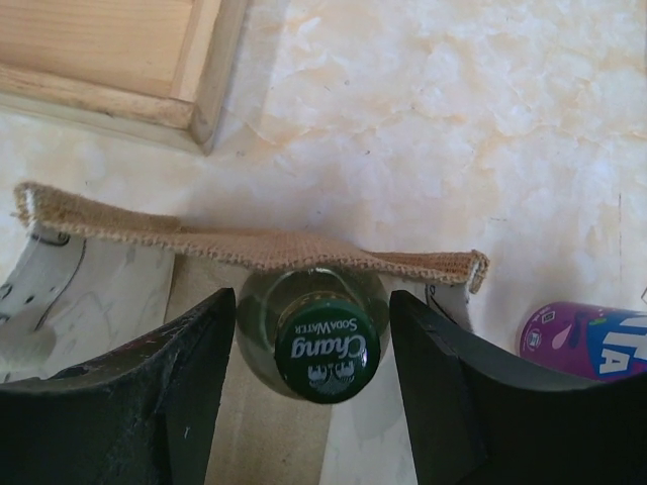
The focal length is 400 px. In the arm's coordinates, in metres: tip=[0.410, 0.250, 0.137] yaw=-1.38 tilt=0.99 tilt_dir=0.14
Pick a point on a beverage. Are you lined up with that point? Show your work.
Beverage: at (313, 349)
Going straight down, the gripper lands at: (313, 299)
Error right in the picture ≈ -0.003 m
Error up in the picture ≈ -0.011 m
Picture right, in the arm's axes = (cos(yaw), sin(yaw)) = (cos(-1.38), sin(-1.38)) = (0.190, -0.982)
Picture up, in the arm's axes = (-sin(yaw), cos(yaw)) = (0.982, 0.190)
Move = error right × picture right + error up × picture up = -0.003 × (0.190, -0.982) + (-0.011) × (0.982, 0.190) = (-0.011, 0.001) m
New position = tip + move = (0.410, 0.250) + (-0.011, 0.001) = (0.399, 0.251) m
Distance to move = √((-0.011)² + 0.001²) = 0.011 m
Lined up (within 0.02 m)? 0.011 < 0.02, so yes
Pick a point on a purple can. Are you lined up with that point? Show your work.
Purple can: at (586, 338)
Going straight down, the gripper lands at: (313, 299)
Error right in the picture ≈ 0.154 m
Error up in the picture ≈ -0.023 m
Picture right, in the arm's axes = (cos(yaw), sin(yaw)) = (cos(-1.38), sin(-1.38)) = (0.190, -0.982)
Picture up, in the arm's axes = (-sin(yaw), cos(yaw)) = (0.982, 0.190)
Move = error right × picture right + error up × picture up = 0.154 × (0.190, -0.982) + (-0.023) × (0.982, 0.190) = (0.007, -0.156) m
New position = tip + move = (0.410, 0.250) + (0.007, -0.156) = (0.417, 0.094) m
Distance to move = √(0.007² + (-0.156)²) = 0.156 m
Lined up (within 0.02 m)? 0.156 ≥ 0.02, so no
